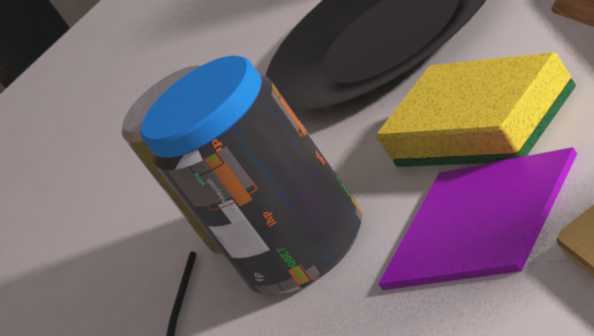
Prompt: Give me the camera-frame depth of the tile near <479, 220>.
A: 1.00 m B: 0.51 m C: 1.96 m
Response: A

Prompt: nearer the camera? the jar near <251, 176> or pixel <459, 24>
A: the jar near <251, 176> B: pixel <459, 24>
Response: A

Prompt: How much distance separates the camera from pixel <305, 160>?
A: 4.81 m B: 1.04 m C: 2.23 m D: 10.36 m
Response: B

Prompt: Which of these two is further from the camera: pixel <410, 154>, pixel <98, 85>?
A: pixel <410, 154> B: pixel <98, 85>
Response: B

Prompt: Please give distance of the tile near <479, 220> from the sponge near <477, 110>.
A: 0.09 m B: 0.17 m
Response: A

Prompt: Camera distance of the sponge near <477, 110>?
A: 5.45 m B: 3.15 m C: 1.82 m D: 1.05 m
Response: D

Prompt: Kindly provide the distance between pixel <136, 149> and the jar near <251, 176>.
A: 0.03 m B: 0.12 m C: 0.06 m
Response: B

